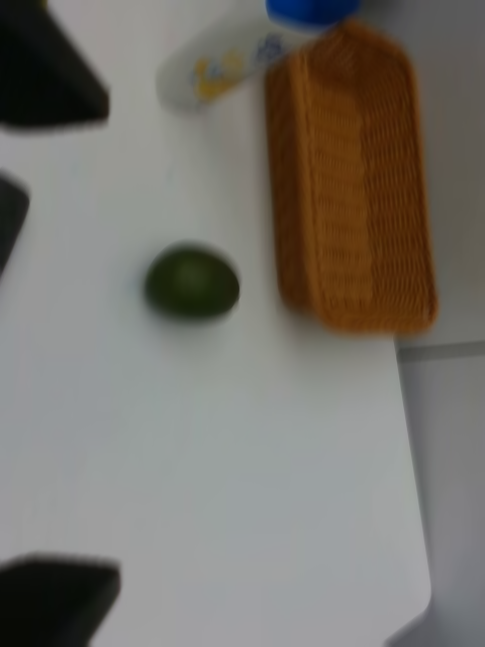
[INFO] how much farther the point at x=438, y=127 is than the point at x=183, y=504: 179 mm
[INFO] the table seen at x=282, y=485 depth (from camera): 530 mm
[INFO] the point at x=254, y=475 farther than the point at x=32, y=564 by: 391 mm
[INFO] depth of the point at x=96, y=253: 437 mm
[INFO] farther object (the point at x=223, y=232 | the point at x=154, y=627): the point at x=223, y=232
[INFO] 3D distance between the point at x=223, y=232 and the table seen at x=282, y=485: 222 mm
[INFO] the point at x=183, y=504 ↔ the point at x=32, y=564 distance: 352 mm
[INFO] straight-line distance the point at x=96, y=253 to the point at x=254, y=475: 222 mm
